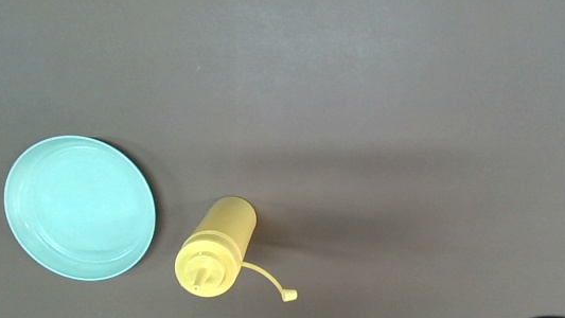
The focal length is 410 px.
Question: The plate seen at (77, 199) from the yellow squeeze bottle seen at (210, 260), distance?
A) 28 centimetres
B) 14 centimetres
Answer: A) 28 centimetres

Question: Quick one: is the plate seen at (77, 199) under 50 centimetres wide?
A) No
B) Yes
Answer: B) Yes

